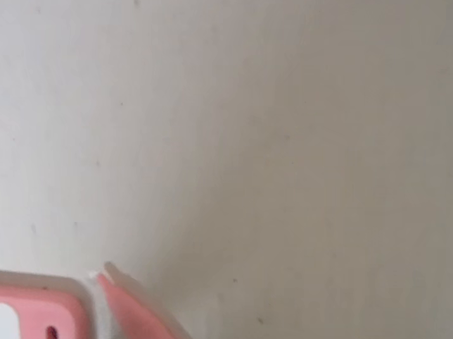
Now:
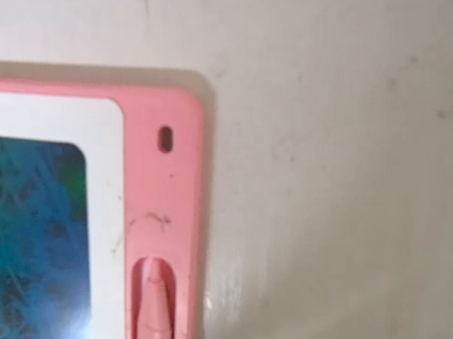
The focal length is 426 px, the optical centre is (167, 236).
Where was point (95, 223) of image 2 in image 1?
out of view
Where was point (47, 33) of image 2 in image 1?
out of view
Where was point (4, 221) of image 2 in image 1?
out of view
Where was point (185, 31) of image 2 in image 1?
[60, 256]
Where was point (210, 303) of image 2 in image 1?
out of view
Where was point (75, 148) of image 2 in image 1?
out of view
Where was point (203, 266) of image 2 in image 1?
out of view
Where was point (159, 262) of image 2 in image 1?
out of view
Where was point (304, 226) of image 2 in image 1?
out of view
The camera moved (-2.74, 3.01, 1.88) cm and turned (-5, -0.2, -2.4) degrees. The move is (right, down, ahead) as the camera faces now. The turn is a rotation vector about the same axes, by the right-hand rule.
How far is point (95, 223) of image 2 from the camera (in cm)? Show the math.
Match in image 1: out of view, so can't triangulate
Depth by eye ~ 9.5 cm
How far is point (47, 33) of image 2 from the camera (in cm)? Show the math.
Match in image 1: out of view, so can't triangulate
Depth by eye ~ 8.5 cm
